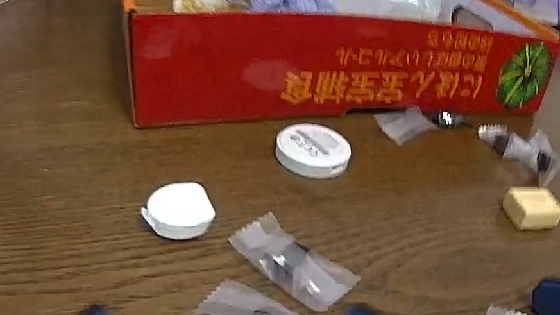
Question: Tell me: right or left, which way does the white capsule have to move to be centred across the width of the photo?
Answer: right

Question: Pretend the robot grabs the red cardboard box at x=297, y=72 and brings it to the white capsule. Does the gripper carry it left or right in the frame?
Answer: left

Question: Is the white capsule too wide to fit between gripper fingers opened all the way to 4 cm? Return a boolean.
Answer: false

Question: From the white round tin at x=313, y=149, is the white capsule down or up in the frame?
Answer: down

